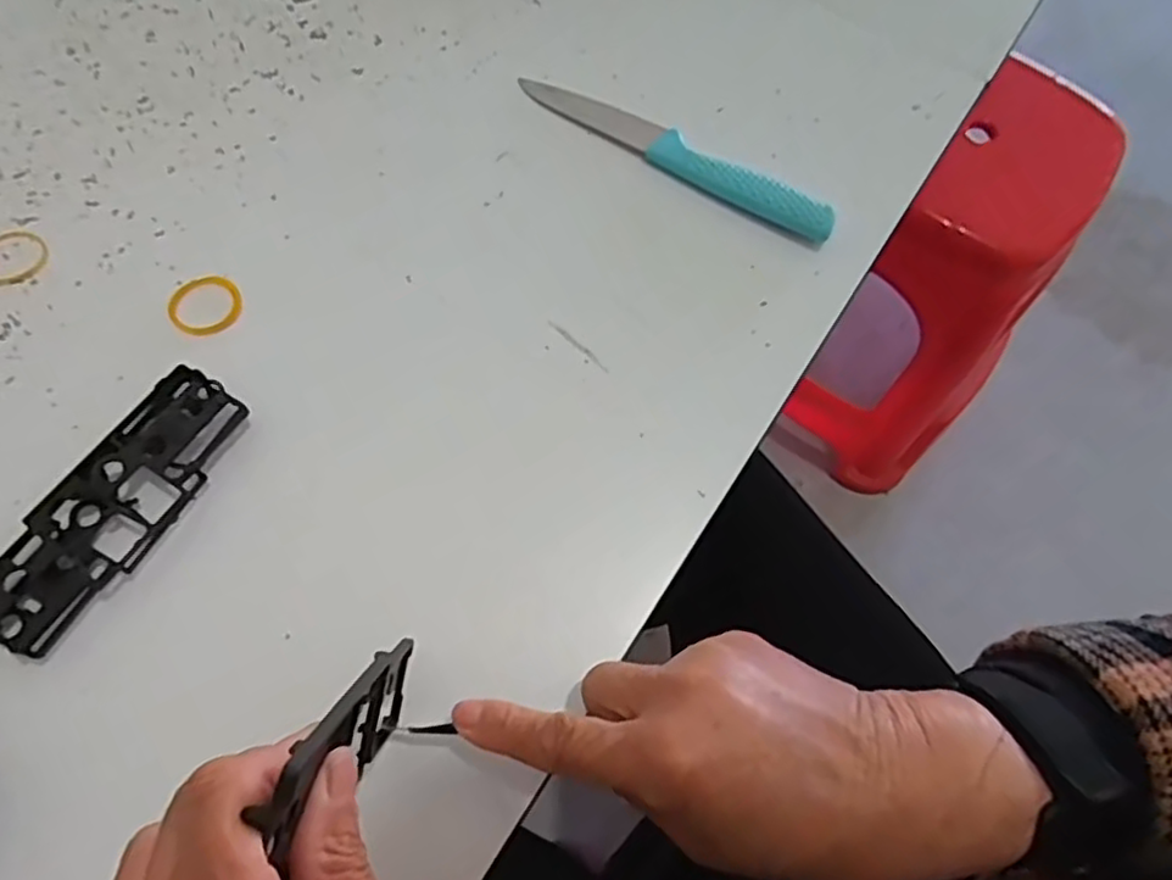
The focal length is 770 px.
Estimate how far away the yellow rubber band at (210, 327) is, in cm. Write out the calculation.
Opposite edges: (167, 306), (242, 306)
True span across the view ≈ 3.5 cm
Apparent span = 242 - 167 = 75 px
Depth = focal length * true span / apparent span = 770 * 3.5 / 75 = 35.9 cm
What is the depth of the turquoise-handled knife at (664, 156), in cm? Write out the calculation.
Opposite edges: (518, 79), (831, 234)
True span across the view ≈ 18.2 cm
Apparent span = sqrt((831 - 518)^2 + (234 - 79)^2) = 349 px
Depth = focal length * true span / apparent span = 770 * 18.2 / 349 = 40.2 cm
